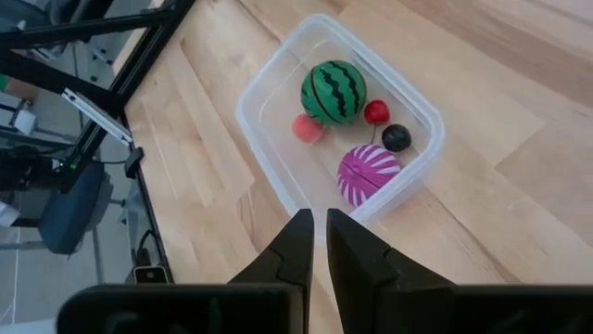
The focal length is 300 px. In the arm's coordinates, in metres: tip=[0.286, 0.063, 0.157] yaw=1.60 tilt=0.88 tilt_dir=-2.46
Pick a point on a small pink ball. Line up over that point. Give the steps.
Small pink ball: pixel (308, 130)
Where the gripper would land: (436, 243)
Error right in the image ≈ -0.103 m
Error up in the image ≈ 0.116 m
Image right, in the arm's axes = (cos(yaw), sin(yaw)) = (cos(1.60), sin(1.60)) = (-0.029, 1.000)
Image up, in the arm's axes = (-sin(yaw), cos(yaw)) = (-1.000, -0.029)
Move = error right × image right + error up × image up = -0.103 × (-0.029, 1.000) + 0.116 × (-1.000, -0.029) = (-0.113, -0.106) m
Target = tip + move = (0.286, 0.063) + (-0.113, -0.106) = (0.173, -0.043) m
Length of the move = √((-0.113)² + (-0.106)²) = 0.155 m
Lined up to begin with (within 0.02 m)? 0.155 ≥ 0.02, so no
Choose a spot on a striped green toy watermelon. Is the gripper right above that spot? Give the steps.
Striped green toy watermelon: pixel (334, 86)
Where the gripper would land: (436, 243)
Error right in the image ≈ -0.052 m
Error up in the image ≈ 0.132 m
Image right, in the arm's axes = (cos(yaw), sin(yaw)) = (cos(1.60), sin(1.60)) = (-0.029, 1.000)
Image up, in the arm's axes = (-sin(yaw), cos(yaw)) = (-1.000, -0.029)
Move = error right × image right + error up × image up = -0.052 × (-0.029, 1.000) + 0.132 × (-1.000, -0.029) = (-0.130, -0.056) m
Target = tip + move = (0.286, 0.063) + (-0.130, -0.056) = (0.156, 0.007) m
Length of the move = √((-0.130)² + (-0.056)²) = 0.142 m
Lined up (within 0.02 m)? 0.142 ≥ 0.02, so no
